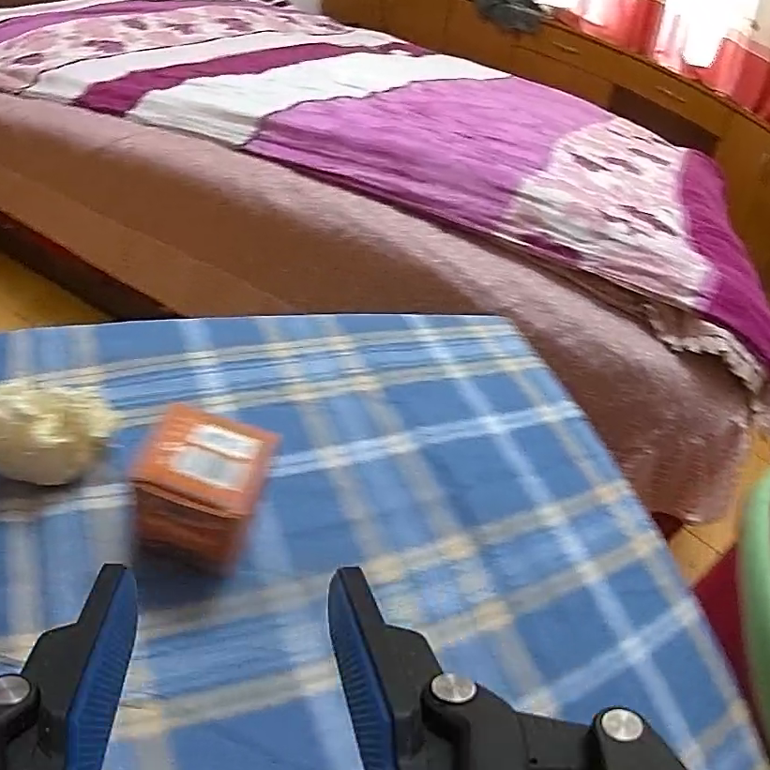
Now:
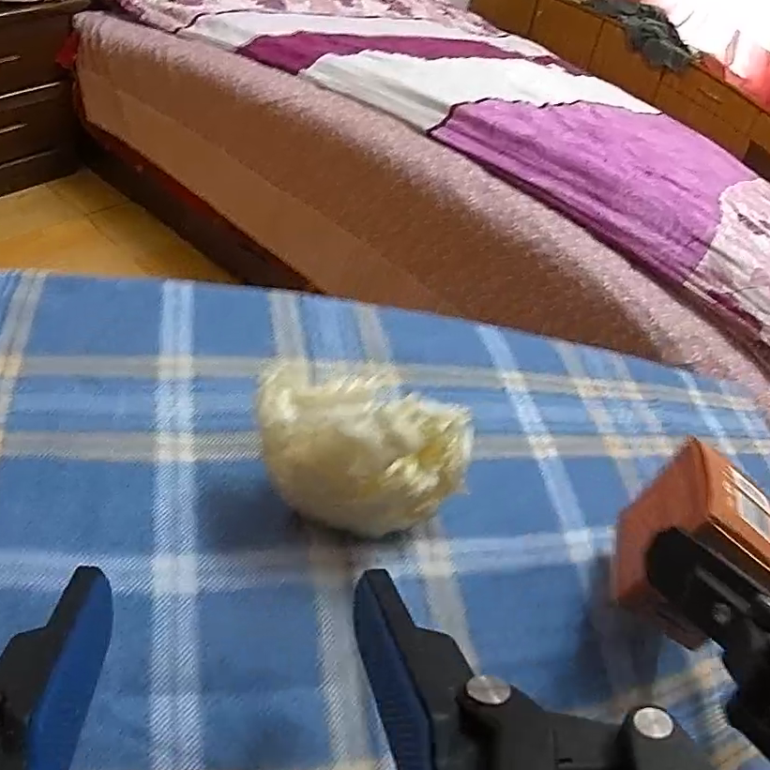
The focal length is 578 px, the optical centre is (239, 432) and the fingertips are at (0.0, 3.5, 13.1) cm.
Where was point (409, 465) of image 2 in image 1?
[38, 428]
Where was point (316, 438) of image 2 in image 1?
out of view
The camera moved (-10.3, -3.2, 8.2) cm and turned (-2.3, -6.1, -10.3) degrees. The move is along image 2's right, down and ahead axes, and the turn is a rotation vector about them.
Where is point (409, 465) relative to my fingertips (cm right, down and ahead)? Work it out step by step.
Same point in image 1: (38, 428)
Lens distortion: small
Without the rotation = (38, 428) rotated by (2.3, 6.1, 10.3) degrees = (110, 376)
Disparity in x = 110 − 409 = -299 px
Pixels from centre = 110 − 239 = -129 px
Depth = (focal length × move right − pixels from centre × move ahead) / disparity = (578 × (-10.3) − (-129) × 8.2) / (-299) = (-5953.4 − (-1057.8)) / (-299) = -4895.6 / (-299) = 16.4 cm
Right of the camera ≈ 5.0 cm
Down from the camera ≈ 1.0 cm
From the fingertips = (right, down, depth) − fingertips = (5.0, 1.0, 16.4) − (0.0, 3.5, 13.1) = (5.0, -2.5, 3.3) cm
Between the fingers? no
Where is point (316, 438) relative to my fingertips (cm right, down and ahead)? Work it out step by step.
Same point in image 1: out of view, so can't triangulate
Estimated depth ≈ 15.5 cm
Right of the camera = (x − centre x) × depth / focal length = (316 − 239) × 15.5 / 578 = 2.1 cm
Down from the camera = (y − centre y) × depth / focal length = (438 − 432) × 15.5 / 578 = 0.2 cm
From the fingertips = (right, down, depth) − fingertips = (2.1, 0.2, 15.5) − (0.0, 3.5, 13.1) = (2.1, -3.3, 2.4) cm
Between the fingers? no
